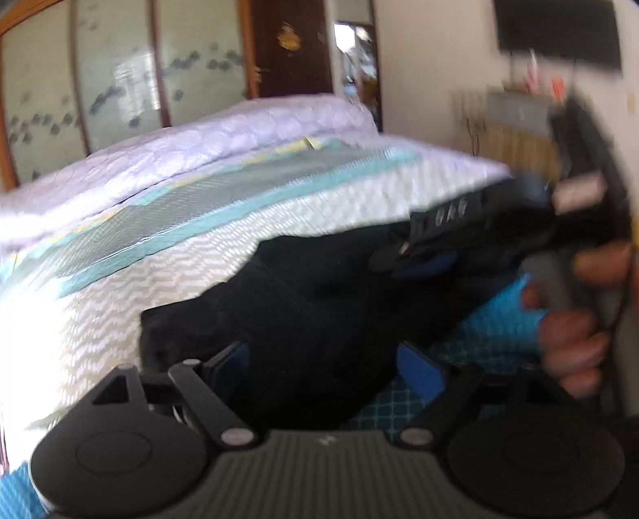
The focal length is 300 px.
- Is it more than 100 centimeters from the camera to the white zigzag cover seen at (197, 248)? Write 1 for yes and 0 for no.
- 0
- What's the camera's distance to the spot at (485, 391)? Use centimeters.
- About 7.8 centimeters from the camera.
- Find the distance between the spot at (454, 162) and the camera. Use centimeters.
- I'd say 70.3 centimeters.
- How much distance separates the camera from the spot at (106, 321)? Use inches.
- The depth is 12.5 inches.
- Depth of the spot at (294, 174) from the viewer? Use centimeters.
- I'd say 71.2 centimeters.
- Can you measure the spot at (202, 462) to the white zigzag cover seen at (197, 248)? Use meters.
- About 0.440 meters.
